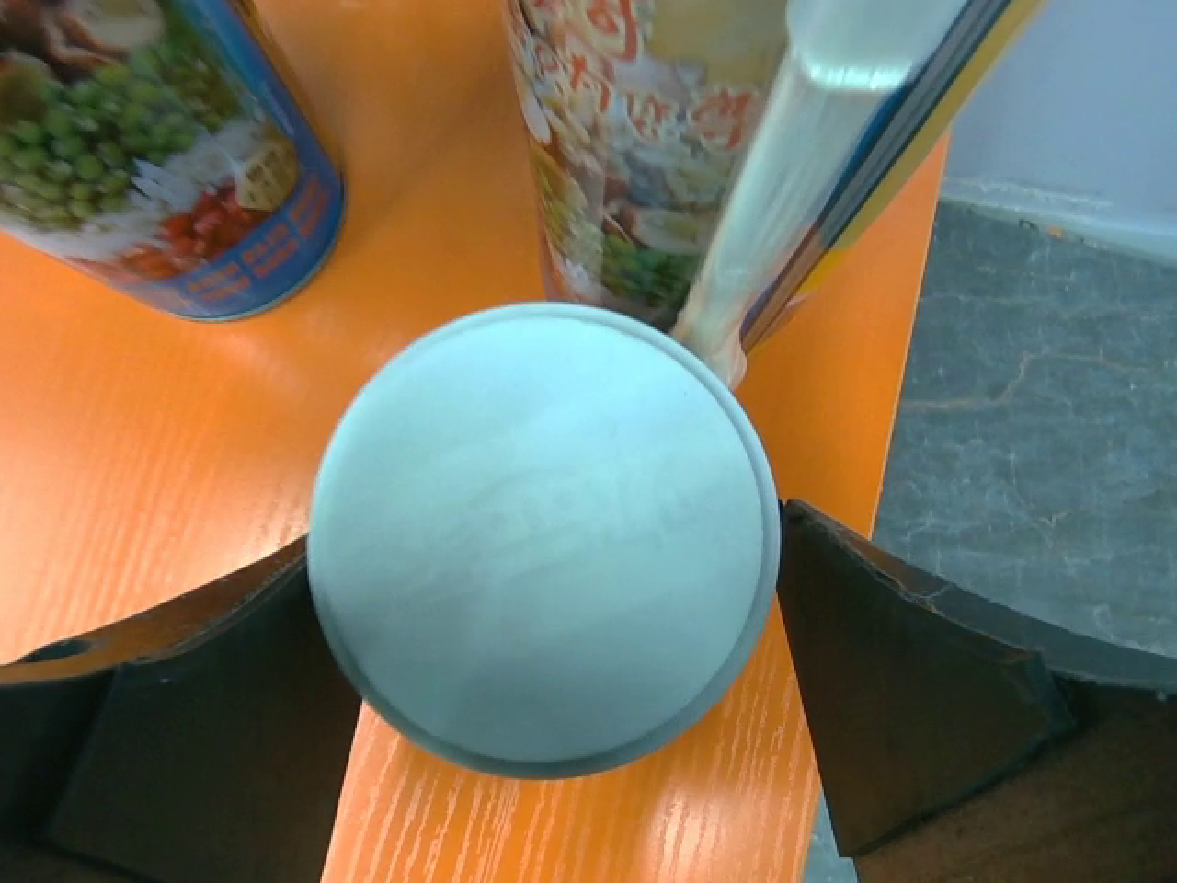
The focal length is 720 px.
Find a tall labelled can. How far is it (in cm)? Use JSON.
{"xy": [166, 166], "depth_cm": 12.8}
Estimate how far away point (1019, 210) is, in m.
0.55
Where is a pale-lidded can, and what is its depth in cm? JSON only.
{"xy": [644, 92], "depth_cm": 7.1}
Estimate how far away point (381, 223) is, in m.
0.18
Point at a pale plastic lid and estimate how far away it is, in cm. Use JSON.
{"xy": [545, 541], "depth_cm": 9.7}
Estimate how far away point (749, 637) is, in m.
0.10
